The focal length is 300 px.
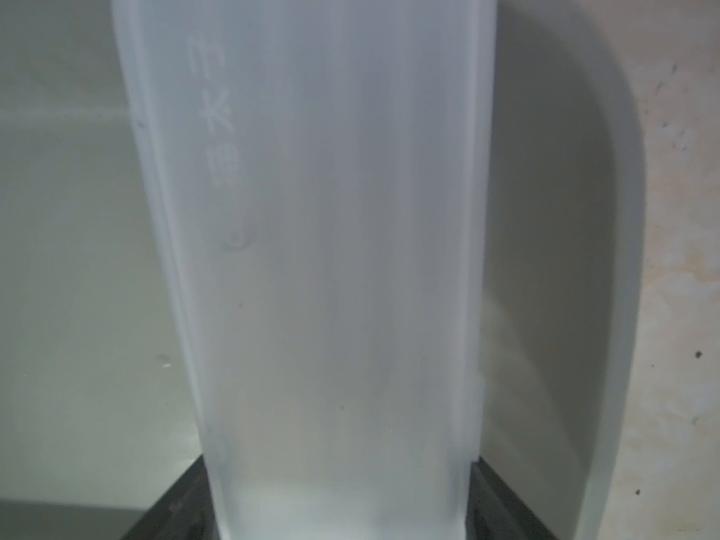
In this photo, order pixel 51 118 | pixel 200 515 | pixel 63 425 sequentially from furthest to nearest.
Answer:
1. pixel 63 425
2. pixel 51 118
3. pixel 200 515

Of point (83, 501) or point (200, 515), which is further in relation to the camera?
point (83, 501)

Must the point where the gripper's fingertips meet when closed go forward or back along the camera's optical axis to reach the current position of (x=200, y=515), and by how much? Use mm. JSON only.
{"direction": "back", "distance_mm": 19}

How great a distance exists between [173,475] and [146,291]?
98mm

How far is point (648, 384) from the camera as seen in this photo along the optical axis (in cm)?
16.8

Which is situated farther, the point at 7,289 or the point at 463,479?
the point at 7,289

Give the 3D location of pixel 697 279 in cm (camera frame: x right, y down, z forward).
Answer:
(16.7, 0.5, 16.2)

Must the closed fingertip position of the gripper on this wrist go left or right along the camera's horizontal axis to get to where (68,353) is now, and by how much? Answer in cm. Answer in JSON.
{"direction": "left", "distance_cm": 14.4}

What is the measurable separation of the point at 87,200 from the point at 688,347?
0.31m

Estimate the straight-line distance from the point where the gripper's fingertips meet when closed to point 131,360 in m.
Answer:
0.12

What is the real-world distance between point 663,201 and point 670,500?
157 mm

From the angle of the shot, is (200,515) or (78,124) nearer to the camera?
(200,515)

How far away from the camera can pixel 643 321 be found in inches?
6.45

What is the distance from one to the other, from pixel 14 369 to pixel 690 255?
1.139ft

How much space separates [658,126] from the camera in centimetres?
15.2

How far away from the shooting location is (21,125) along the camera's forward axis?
0.13m

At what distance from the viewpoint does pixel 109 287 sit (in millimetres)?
141

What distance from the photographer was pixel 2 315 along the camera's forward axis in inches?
5.50

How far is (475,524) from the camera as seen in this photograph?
0.08m

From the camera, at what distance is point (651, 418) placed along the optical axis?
171 millimetres

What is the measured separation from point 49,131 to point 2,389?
12.7 centimetres

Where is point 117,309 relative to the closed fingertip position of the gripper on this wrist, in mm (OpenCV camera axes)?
(-116, -37, 50)

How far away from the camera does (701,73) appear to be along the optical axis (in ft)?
0.49

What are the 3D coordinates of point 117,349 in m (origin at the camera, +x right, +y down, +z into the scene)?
(-0.124, 0.038, 0.145)

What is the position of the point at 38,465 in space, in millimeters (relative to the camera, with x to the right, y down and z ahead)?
(-180, 101, 151)

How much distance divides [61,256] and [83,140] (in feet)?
0.17

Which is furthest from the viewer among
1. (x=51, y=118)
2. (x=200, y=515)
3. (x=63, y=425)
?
(x=63, y=425)
